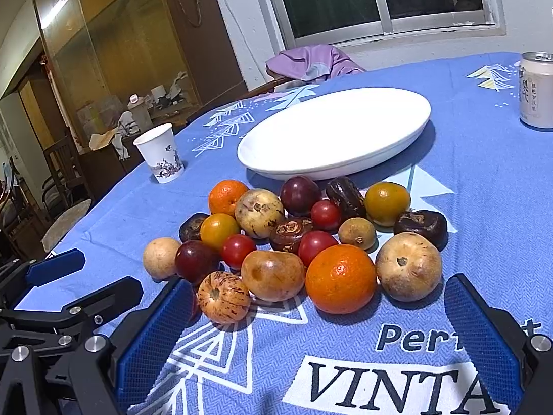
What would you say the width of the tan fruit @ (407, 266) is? 41 millimeters
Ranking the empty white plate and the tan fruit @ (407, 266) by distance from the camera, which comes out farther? The empty white plate
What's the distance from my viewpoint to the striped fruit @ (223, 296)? 195 millimeters
